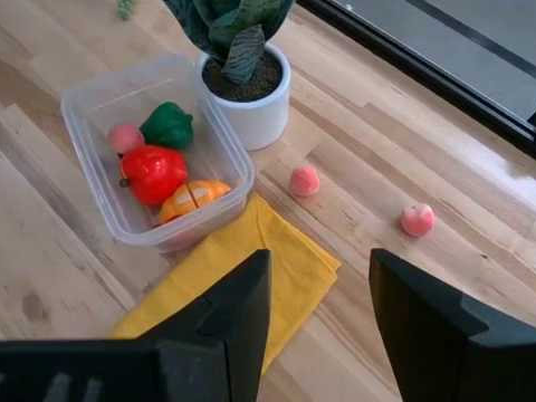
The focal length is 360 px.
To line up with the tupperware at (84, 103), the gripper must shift left.
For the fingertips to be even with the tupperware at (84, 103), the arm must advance 25 centimeters.
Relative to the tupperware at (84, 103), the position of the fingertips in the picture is lower.
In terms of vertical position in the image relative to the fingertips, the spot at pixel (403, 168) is further up.
